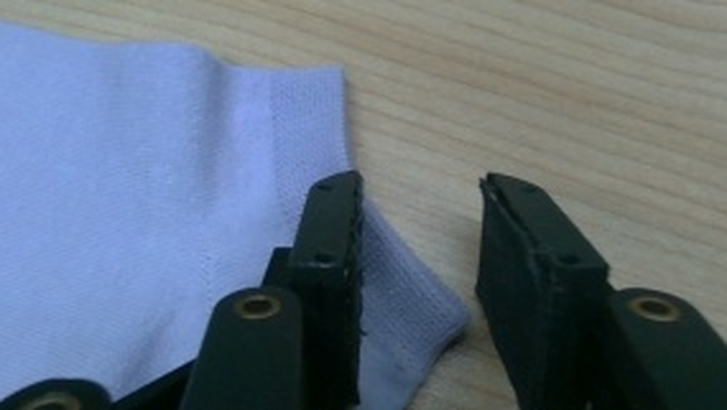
Question: What distance is point (312, 143) from the camera at? A rough figure will do. Say it as you would aloud.
Answer: Twelve centimetres.

Question: dist point (312, 103) to point (605, 311)? A rough figure will do. Say it as you would aloud.
Answer: Eight centimetres.

Question: What's the range from the camera to point (312, 103)? A rough figure will do. Say it as you would aloud.
Answer: Thirteen centimetres.

